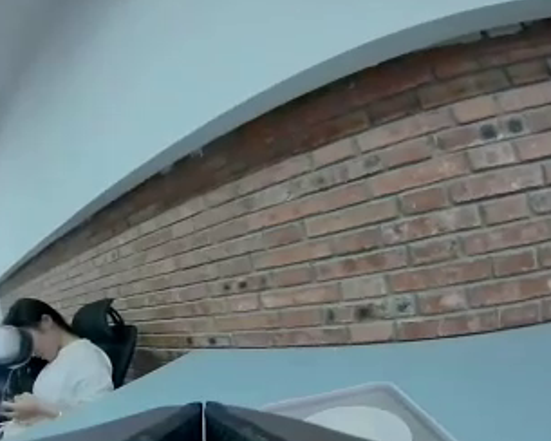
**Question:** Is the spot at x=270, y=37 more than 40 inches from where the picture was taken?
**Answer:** nope

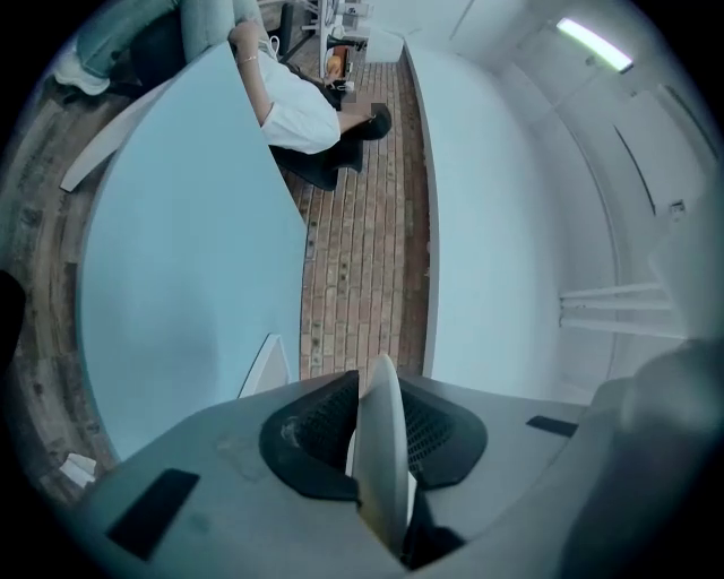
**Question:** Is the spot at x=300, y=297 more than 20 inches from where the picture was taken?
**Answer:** yep

